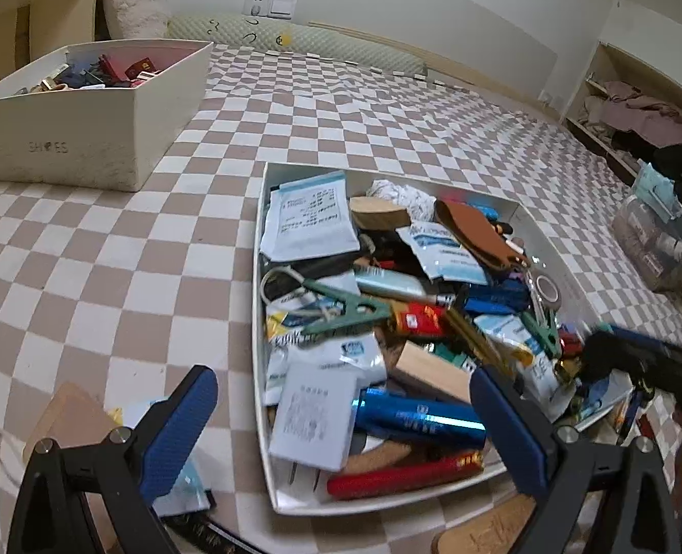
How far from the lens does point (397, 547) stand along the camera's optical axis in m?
0.127

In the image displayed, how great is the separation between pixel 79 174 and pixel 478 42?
1.384m

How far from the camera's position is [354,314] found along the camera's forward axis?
0.171 meters

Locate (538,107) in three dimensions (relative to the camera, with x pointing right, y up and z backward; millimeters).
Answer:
(984, 847, -1170)

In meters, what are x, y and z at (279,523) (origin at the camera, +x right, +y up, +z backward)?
(-0.032, -0.130, -0.126)

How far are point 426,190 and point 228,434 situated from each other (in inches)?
11.33

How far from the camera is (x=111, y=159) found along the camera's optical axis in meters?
0.232

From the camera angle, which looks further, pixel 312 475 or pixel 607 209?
pixel 607 209

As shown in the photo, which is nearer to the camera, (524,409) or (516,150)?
(524,409)

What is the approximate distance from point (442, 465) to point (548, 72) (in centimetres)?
168.8

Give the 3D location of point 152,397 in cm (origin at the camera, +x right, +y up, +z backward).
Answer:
(-11.1, -7.1, -15.1)

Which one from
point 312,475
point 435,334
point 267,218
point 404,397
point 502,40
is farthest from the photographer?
point 502,40

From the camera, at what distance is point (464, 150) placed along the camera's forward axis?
0.533m

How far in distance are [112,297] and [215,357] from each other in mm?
93

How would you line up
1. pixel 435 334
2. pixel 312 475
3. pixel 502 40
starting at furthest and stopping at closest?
1. pixel 502 40
2. pixel 435 334
3. pixel 312 475

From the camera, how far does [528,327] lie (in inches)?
8.83

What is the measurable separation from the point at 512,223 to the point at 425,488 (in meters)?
0.341

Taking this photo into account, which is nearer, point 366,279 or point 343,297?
point 343,297

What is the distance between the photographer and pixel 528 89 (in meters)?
1.102

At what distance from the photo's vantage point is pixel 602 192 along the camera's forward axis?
0.724 metres

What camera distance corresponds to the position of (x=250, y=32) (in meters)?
0.723

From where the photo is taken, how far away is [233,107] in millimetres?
438

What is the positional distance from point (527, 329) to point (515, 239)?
0.121 meters
